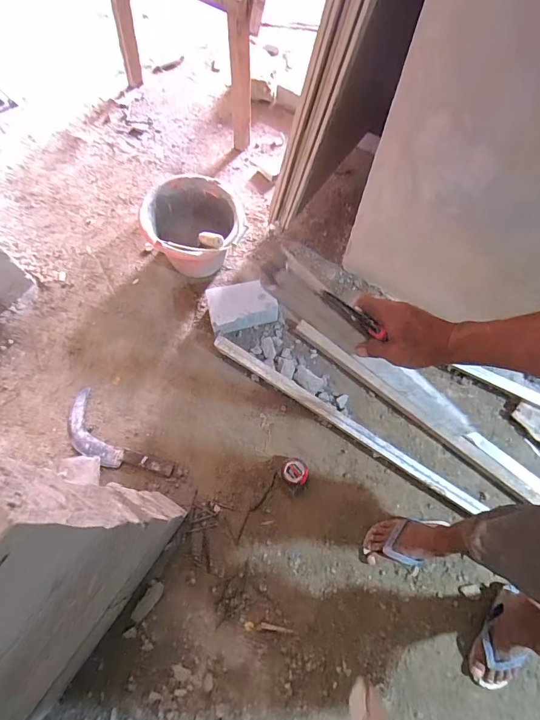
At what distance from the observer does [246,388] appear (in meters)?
1.164

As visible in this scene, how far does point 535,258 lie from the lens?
871mm

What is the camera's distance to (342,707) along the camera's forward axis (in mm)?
902

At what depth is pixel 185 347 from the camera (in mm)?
1212

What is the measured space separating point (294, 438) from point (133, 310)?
25.35 inches

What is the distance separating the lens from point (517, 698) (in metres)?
0.922

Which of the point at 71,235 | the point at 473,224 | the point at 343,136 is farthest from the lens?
the point at 71,235

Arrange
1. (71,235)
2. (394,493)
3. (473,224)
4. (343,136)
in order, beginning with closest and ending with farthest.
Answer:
1. (473,224)
2. (394,493)
3. (343,136)
4. (71,235)

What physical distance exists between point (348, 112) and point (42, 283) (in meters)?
1.060

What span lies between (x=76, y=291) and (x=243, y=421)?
69.1 cm

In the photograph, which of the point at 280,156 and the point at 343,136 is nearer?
the point at 343,136

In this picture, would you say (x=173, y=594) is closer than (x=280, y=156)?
Yes

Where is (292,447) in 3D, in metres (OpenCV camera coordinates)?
(0.064, 0.244, 1.115)

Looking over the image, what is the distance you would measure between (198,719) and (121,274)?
1206 millimetres

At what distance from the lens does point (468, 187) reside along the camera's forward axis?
840 mm

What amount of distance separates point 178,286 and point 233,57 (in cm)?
75.9

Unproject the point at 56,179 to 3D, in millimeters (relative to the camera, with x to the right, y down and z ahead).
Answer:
(-787, -664, 1463)

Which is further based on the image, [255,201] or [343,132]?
[255,201]

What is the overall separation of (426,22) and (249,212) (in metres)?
0.826

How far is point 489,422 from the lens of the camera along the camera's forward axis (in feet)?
3.779

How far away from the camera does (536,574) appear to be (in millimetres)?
563

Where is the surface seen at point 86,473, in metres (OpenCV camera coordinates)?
(-0.484, 0.298, 1.049)

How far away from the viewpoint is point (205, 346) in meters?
1.216
